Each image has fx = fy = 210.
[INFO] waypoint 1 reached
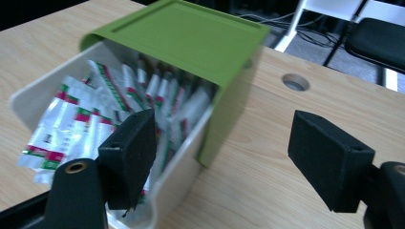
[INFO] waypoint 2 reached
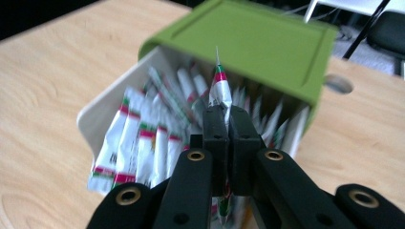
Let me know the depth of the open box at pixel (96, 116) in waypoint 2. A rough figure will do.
About 150 mm

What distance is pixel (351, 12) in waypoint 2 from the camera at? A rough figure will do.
About 1621 mm

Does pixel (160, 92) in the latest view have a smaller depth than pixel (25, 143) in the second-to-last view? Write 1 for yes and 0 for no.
1

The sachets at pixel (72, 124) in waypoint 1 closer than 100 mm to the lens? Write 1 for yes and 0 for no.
0

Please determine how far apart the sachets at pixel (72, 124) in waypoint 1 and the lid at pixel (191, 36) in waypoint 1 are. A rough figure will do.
About 133 mm

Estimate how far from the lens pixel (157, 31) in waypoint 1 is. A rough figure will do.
About 204 mm

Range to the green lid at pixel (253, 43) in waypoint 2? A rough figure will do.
About 182 mm

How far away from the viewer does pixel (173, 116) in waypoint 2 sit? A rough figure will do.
About 170 mm

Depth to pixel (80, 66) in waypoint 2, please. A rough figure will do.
About 346 mm

